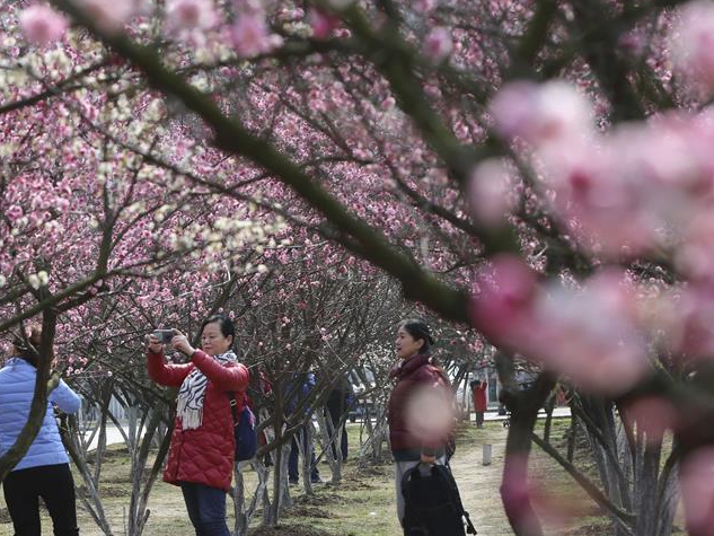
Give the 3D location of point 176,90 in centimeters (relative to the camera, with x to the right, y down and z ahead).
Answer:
(-27, -27, 399)

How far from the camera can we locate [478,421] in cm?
7911

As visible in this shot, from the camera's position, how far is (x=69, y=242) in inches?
579

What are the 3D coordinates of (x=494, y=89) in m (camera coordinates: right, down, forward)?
(0.42, -0.54, 7.94)

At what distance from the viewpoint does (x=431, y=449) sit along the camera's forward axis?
1705cm

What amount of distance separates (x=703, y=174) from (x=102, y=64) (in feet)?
14.2

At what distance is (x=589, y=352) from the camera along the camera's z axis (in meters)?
2.91

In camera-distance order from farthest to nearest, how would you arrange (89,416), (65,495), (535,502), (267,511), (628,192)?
(89,416) → (267,511) → (65,495) → (535,502) → (628,192)

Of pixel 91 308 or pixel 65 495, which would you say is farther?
pixel 91 308

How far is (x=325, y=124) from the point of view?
34.9 ft

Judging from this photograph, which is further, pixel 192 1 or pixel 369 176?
pixel 369 176

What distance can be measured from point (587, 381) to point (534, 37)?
9.30ft

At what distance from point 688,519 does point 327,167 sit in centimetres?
1234

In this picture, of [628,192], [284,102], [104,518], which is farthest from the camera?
[104,518]

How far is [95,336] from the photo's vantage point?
16.7 m

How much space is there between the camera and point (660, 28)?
8.90 meters

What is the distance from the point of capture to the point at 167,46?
8116mm

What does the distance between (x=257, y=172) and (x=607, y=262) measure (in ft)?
35.6

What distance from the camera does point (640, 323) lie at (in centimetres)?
354

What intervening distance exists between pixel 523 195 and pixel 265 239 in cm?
721

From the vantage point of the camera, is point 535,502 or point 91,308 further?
point 91,308

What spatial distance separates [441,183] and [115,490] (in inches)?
1238

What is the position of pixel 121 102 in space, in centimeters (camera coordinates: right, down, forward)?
(-80, -56, 889)
